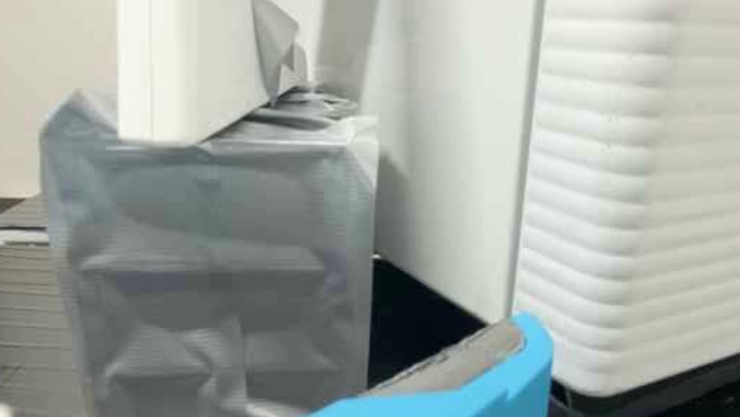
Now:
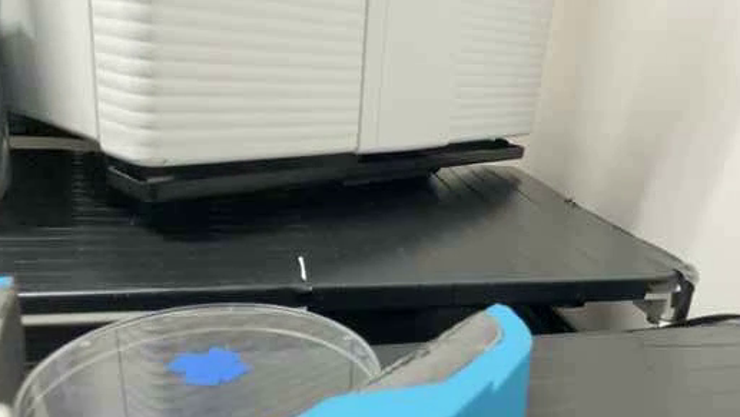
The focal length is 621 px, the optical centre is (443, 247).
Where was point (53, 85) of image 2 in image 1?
[432, 240]
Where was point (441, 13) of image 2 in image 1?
out of view
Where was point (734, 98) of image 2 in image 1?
out of view
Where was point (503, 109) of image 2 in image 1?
out of view
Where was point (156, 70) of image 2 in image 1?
[635, 270]
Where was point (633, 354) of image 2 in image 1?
out of view
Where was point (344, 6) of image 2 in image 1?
out of view
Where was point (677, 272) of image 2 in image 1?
out of view
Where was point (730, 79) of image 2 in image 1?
out of view
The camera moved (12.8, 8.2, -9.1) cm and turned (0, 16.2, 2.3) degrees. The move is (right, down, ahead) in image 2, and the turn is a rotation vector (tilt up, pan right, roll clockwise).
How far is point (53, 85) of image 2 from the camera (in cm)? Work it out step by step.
Match in image 1: (432, 240)
Lens distortion: small
With the camera's turn undone = (432, 240) rotated by (0, -16.2, -2.3) degrees = (250, 244)
Disparity in x = 250 - 53 = 197 px
Pixels from centre = 250 - 443 = -193 px
Depth = (focal length * move right - pixels from centre * move ahead) / disparity = (621 * 12.8 - (-193) * (-9.1)) / 197 = (7948.8 - 1756.3) / 197 = 6192.5 / 197 = 31.4 cm
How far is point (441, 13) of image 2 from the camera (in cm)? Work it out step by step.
Match in image 1: out of view, so can't triangulate
Depth ~ 38.1 cm
